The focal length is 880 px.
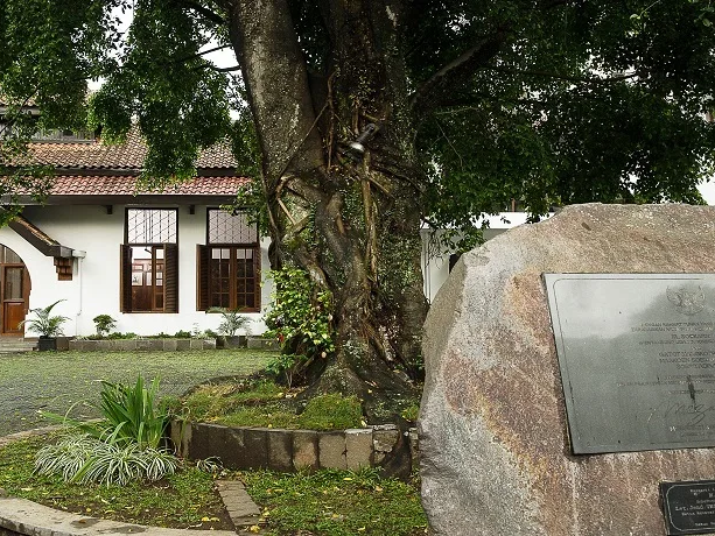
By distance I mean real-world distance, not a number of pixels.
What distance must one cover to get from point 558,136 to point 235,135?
4.39 meters

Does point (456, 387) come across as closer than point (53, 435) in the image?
Yes

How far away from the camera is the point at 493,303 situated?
3.53 m

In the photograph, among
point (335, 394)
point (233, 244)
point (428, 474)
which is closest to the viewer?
point (428, 474)

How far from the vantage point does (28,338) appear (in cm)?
1971

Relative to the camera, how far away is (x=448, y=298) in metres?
3.65

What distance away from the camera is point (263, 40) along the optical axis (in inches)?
271

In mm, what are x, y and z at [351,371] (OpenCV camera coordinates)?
(-41, 709, 6082)

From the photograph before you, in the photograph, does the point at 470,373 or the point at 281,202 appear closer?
the point at 470,373

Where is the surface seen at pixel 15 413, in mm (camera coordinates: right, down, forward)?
(-3665, 1558, 9348)

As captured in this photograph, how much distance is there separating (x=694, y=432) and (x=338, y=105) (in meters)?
4.15

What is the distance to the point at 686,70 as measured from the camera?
915 cm

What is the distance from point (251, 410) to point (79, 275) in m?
15.4

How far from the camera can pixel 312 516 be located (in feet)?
14.7

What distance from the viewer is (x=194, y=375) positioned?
43.3 ft

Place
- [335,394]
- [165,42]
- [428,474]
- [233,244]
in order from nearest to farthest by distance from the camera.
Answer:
[428,474]
[335,394]
[165,42]
[233,244]

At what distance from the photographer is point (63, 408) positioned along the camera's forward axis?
9.62 m

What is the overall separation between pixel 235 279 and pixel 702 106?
1309cm

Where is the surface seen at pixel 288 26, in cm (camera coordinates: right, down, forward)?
(-55, -192, 701)

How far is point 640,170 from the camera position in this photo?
32.9 feet

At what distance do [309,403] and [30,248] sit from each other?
15.9 meters

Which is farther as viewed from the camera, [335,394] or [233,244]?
[233,244]

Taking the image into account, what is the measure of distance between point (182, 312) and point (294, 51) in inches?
550
